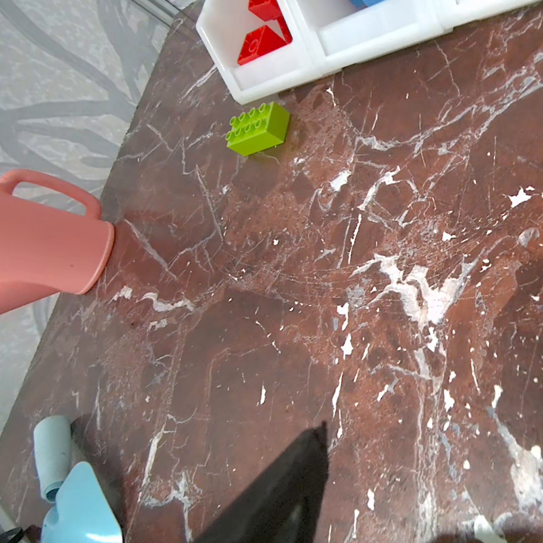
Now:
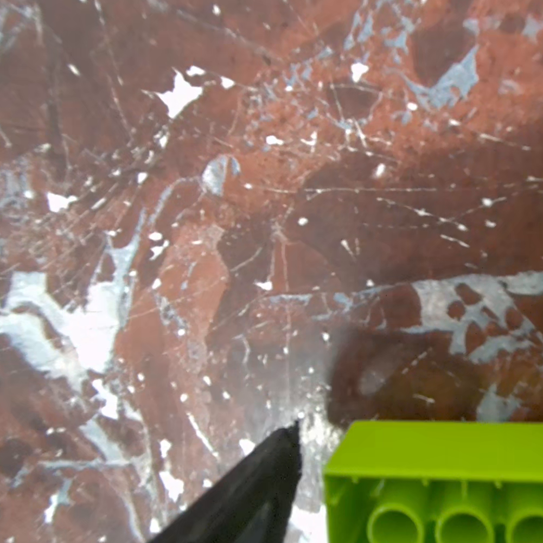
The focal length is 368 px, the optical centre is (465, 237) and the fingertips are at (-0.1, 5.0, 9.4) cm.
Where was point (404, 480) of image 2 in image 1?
out of view
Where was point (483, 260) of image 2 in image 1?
out of view
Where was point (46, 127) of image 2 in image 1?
[454, 203]
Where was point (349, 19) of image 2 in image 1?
out of view
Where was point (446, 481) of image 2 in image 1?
out of view
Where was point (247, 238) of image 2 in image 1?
[532, 271]
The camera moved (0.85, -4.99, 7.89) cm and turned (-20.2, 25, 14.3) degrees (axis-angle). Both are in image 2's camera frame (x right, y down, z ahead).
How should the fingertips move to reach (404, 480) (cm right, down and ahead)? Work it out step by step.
Match in image 1: out of view, so can't triangulate
Depth by eye ≈ 8.9 cm
Right of the camera ≈ -1.5 cm
Down from the camera ≈ 5.5 cm
From the fingertips = (right, down, depth) - fingertips = (-1.5, 5.5, 8.9) - (-0.1, 5.0, 9.4) = (-1.4, 0.5, -0.5) cm
Would closing now pinch that exact spot? yes
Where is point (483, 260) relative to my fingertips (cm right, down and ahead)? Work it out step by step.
Match in image 1: out of view, so can't triangulate
Depth by eye ≈ 9.9 cm
Right of the camera = (x - centre x) · depth / focal length = (483 - 465) · 9.9 / 368 = 0.5 cm
Down from the camera = (y - centre y) · depth / focal length = (260 - 237) · 9.9 / 368 = 0.6 cm
From the fingertips = (right, down, depth) - fingertips = (0.5, 0.6, 9.9) - (-0.1, 5.0, 9.4) = (0.6, -4.4, 0.5) cm
Would closing now pinch that exact spot? no
